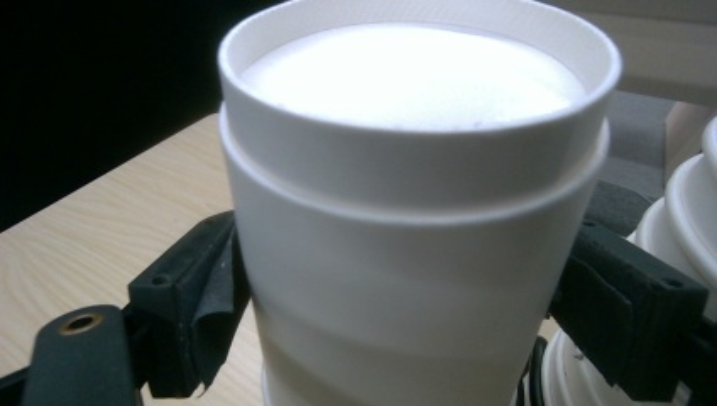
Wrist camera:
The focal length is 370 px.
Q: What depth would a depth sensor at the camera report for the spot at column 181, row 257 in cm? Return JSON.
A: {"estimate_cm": 7.1}
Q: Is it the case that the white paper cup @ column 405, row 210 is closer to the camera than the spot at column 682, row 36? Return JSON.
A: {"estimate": true}
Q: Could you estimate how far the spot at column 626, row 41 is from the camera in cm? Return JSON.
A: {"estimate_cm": 117.1}
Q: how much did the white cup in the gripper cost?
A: i can't tell its price from the photo.
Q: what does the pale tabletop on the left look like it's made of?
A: it looks like light wood or a wood-grain laminate.
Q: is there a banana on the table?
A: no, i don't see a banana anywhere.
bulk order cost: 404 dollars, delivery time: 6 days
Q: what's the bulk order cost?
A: 404 dollars
